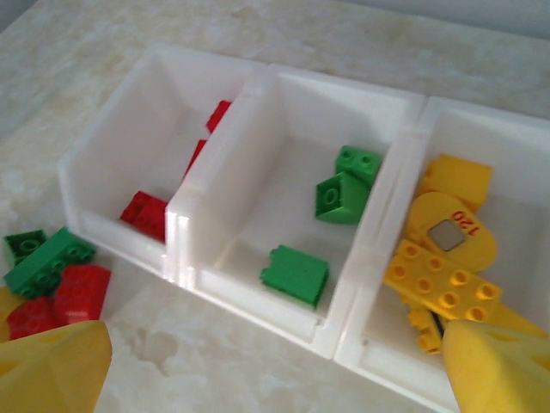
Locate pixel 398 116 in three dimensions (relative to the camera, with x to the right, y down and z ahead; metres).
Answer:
(0.089, -0.067, 0.243)

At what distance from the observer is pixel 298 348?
24.7 centimetres

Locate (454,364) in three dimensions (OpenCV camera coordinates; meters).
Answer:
(0.048, 0.041, 0.090)

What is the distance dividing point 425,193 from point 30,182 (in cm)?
39.7

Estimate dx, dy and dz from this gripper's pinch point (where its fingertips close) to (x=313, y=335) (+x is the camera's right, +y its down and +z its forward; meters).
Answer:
(0.023, 0.043, 0.118)

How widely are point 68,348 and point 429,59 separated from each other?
1.263 feet

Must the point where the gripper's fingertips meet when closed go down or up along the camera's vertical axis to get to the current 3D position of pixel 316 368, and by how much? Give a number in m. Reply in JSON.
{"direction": "down", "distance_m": 0.077}

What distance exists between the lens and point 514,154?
0.226m

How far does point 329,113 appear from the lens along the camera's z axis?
0.273 m

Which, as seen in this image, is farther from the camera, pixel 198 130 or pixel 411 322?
pixel 198 130

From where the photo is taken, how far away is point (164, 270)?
251 mm

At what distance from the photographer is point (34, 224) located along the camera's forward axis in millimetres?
340

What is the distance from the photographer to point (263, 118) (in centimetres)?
26.3

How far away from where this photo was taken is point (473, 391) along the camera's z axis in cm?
8.2

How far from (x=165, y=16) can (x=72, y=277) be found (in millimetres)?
367

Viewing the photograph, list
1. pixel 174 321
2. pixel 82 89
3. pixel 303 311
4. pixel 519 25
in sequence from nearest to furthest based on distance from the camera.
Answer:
pixel 303 311
pixel 174 321
pixel 519 25
pixel 82 89

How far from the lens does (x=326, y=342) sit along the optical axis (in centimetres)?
20.8

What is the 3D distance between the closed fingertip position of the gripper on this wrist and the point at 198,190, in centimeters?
15.1

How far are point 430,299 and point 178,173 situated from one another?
0.809ft

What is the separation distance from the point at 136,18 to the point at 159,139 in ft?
0.807

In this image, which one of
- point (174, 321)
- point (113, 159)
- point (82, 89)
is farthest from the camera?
point (82, 89)

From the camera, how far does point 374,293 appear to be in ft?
0.590

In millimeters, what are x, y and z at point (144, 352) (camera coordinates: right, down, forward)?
(-103, 112, 264)

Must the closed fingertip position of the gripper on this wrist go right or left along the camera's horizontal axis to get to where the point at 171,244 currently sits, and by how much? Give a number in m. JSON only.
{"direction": "left", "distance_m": 0.073}

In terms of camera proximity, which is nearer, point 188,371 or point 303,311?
point 303,311

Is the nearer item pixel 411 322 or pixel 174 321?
pixel 411 322

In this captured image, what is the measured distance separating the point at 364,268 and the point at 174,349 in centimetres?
16.8
